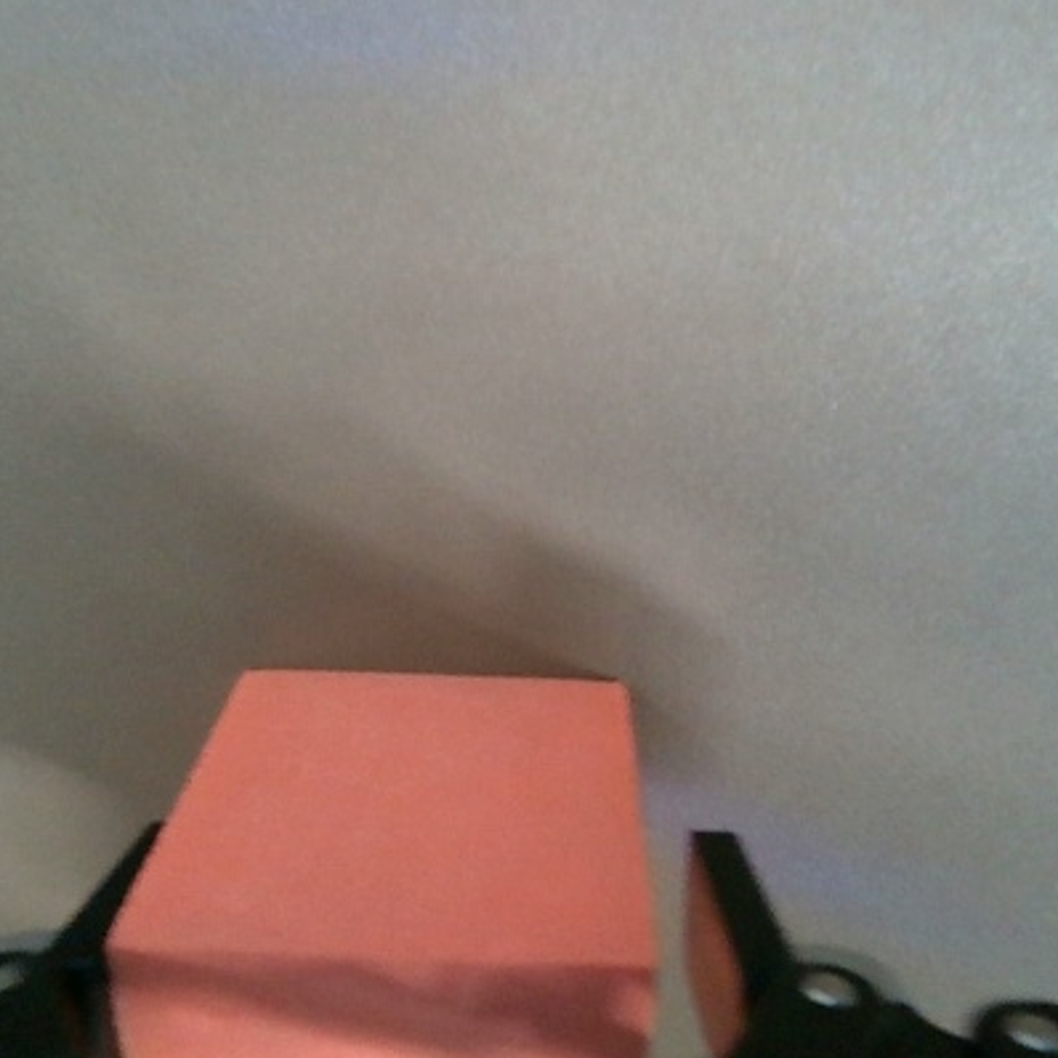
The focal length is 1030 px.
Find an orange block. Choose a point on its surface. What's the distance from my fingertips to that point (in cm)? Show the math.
Where the fingertips would meet: pixel (443, 898), depth ≈ 16.4 cm
Orange block: pixel (384, 929), depth ≈ 11.0 cm
Forward = object depth − fingertip depth = 11.0 − 16.4 = -5.4 cm
Right of the fingertips ≈ -0.3 cm
Down from the fingertips ≈ -1.7 cm
Total distance = √(forward² + right² + down²) = √((-5.4)² + (-0.3)² + (-1.7)²) = 5.7 cm
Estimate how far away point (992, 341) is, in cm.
14.0
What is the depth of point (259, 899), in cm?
11.3
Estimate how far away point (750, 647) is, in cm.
15.9
